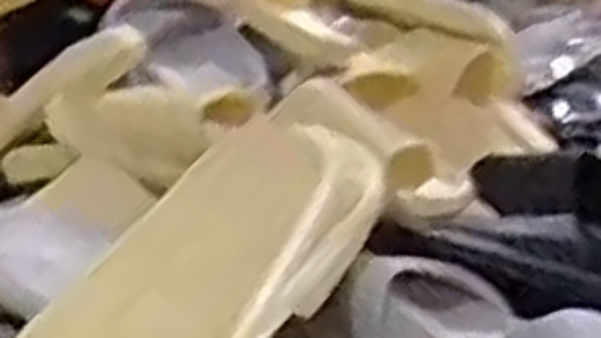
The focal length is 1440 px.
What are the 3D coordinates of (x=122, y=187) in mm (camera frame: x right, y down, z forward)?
(-116, 12, 958)

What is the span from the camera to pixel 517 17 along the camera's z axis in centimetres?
196.4

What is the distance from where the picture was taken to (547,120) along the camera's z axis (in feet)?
4.79

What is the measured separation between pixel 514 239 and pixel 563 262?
1.30 inches

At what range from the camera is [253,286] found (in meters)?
0.75

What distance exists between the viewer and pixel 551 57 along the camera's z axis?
5.032 feet

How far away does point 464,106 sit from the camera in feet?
4.40

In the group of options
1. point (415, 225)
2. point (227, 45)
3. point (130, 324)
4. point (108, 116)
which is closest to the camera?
point (130, 324)

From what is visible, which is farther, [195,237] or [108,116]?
[108,116]

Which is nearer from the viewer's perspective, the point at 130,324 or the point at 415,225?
the point at 130,324

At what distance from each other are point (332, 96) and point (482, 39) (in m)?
0.50

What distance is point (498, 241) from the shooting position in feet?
2.87

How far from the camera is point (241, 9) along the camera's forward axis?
127.8 centimetres

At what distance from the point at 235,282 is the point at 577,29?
0.94 m

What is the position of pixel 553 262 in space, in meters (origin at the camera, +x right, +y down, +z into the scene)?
(0.155, 0.057, 0.871)

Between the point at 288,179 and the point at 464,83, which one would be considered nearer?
the point at 288,179

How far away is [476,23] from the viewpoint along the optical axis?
1.36 m

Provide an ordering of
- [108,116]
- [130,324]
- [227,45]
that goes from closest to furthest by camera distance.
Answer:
[130,324] → [108,116] → [227,45]

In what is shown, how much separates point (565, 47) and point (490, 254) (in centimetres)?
73.5

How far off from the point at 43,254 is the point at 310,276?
171mm

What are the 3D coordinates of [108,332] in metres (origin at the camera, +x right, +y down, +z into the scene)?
(-0.094, 0.081, 0.714)

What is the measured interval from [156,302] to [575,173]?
1.405ft

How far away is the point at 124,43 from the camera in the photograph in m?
1.11
